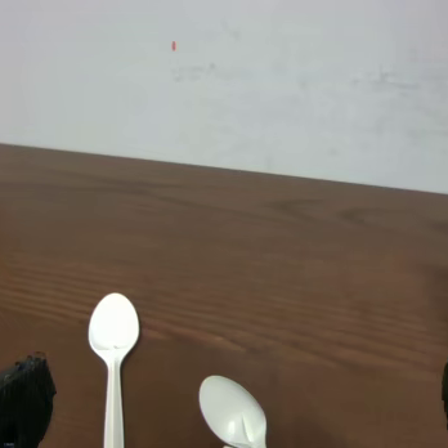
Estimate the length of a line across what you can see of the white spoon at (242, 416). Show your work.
True size ≈ 3.3 cm
Opposite edges: (221, 438), (257, 403)
Size in pixels = √((257 − 221)² + (438 − 403)²) = 50 px
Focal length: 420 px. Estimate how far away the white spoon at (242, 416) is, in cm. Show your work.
Depth = focal length × true size / size in pixels = 420 × 3.3 / 50 = 27.7 cm
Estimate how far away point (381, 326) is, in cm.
35.2
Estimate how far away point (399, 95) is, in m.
0.518
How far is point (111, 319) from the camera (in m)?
0.332
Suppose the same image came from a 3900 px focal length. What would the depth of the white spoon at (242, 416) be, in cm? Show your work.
Depth = focal length × true size / size in pixels = 3900 × 3.3 / 50 = 257.4 cm
